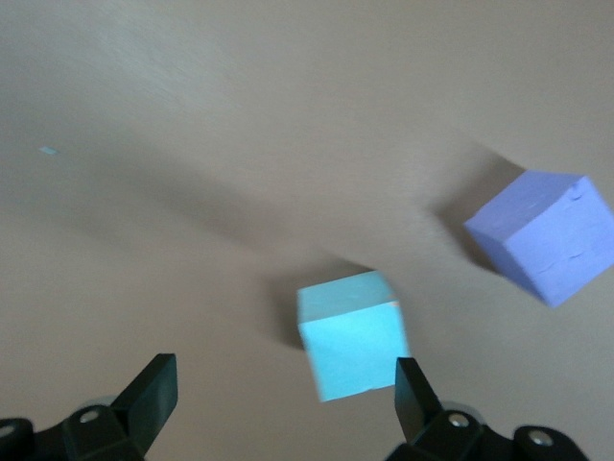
Seen from the gripper's frame, the fingertips reach the blue block seen at (544, 230) by moving 150 millimetres to the right, 59 millimetres up and 62 millimetres forward.
